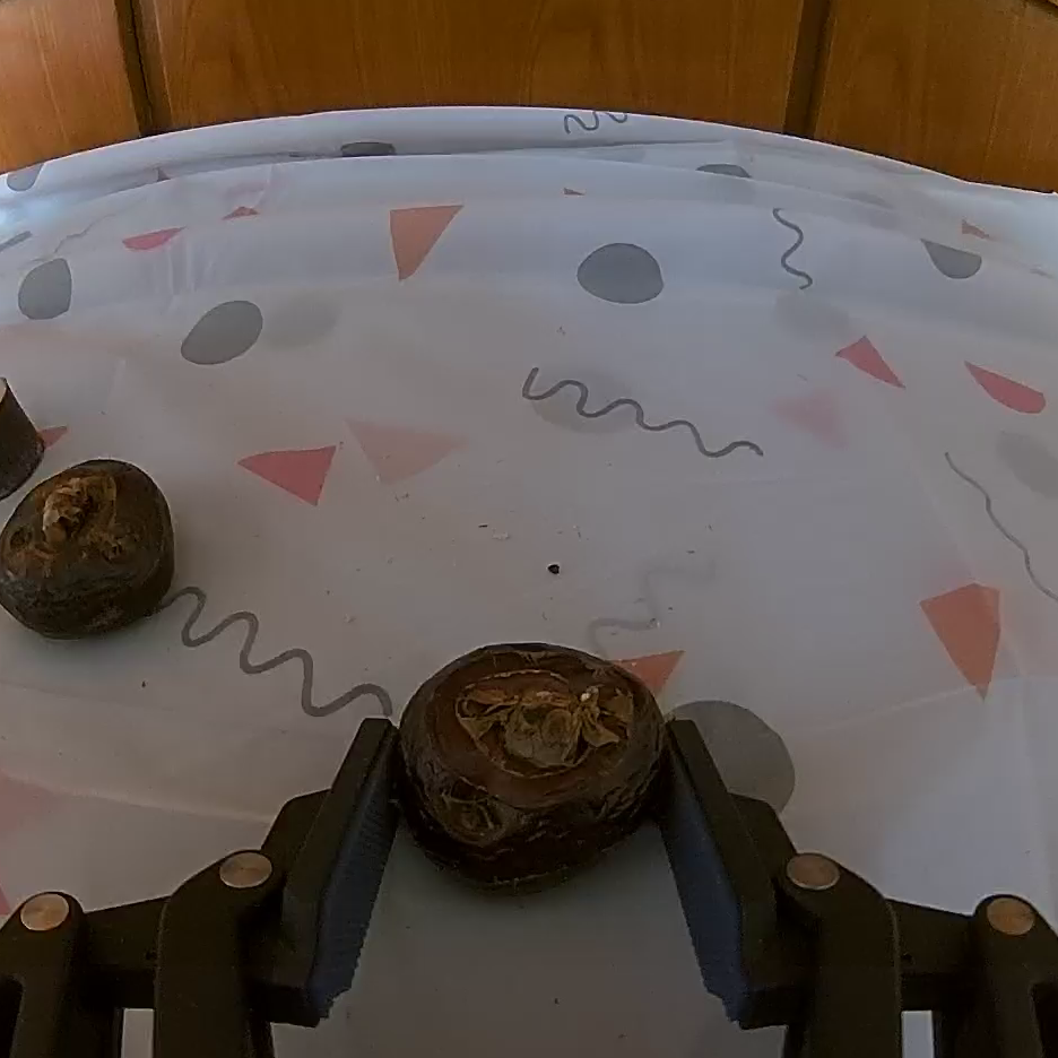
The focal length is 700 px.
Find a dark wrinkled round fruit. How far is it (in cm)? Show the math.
Location: (531, 751)
Endpoints: (401, 766), (659, 766)
Size in the image = 659 - 401 = 258 px
Real size ≈ 4.0 cm
Distance from the camera = focal length · real size / size in the image = 700 · 4.0 / 258 = 10.9 cm
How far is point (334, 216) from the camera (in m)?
0.221
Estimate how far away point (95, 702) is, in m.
0.123
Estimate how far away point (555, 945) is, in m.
0.098
